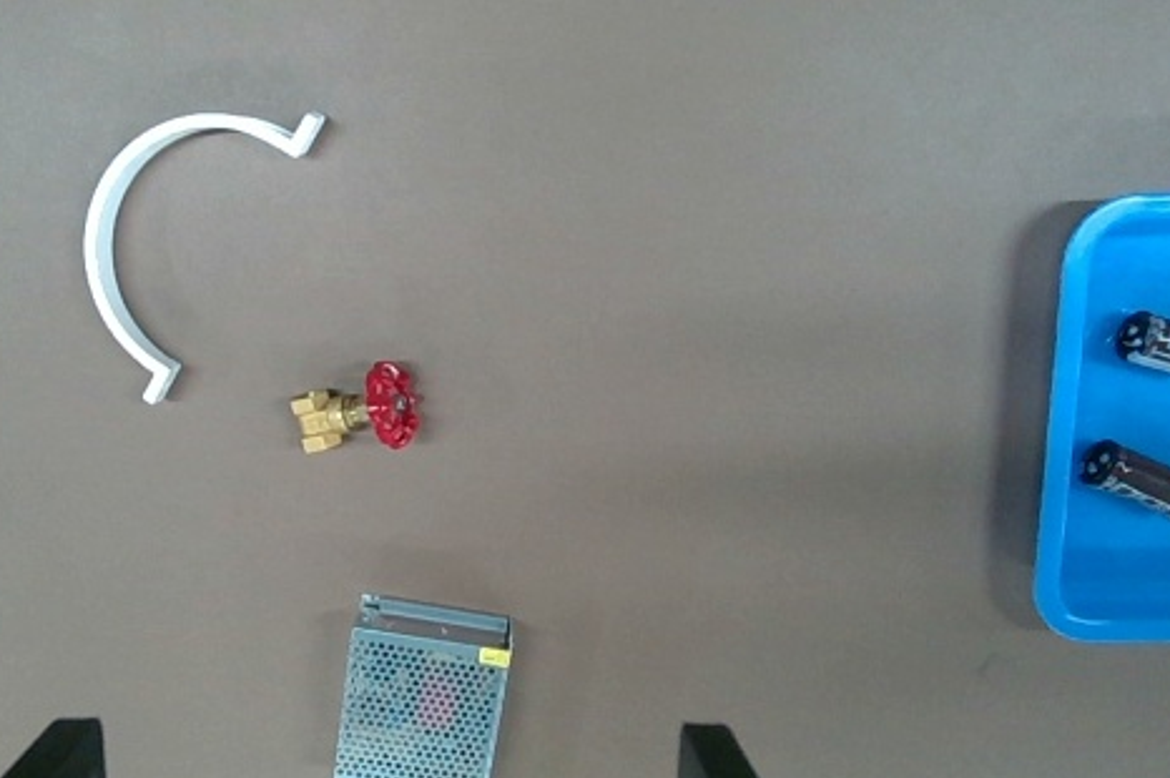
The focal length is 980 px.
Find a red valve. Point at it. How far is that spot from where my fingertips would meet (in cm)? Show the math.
Where the fingertips would meet: at (391, 777), depth: about 16.4 cm
Red valve: at (390, 400), depth: about 55.9 cm
Forward = object depth - fingertip depth = 55.9 - 16.4 = 39.5 cm
Right of the fingertips: about -2.5 cm
Down from the fingertips: about -6.8 cm
Total distance = sqrt(forward^2 + right^2 + down^2) = sqrt(39.5^2 + (-2.5)^2 + (-6.8)^2) = 40.2 cm
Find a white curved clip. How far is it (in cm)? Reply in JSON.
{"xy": [129, 161], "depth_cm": 56.5}
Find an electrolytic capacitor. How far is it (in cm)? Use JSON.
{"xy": [1123, 473], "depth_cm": 56.1}
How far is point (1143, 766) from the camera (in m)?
0.63
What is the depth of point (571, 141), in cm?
56.8
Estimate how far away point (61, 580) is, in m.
0.64
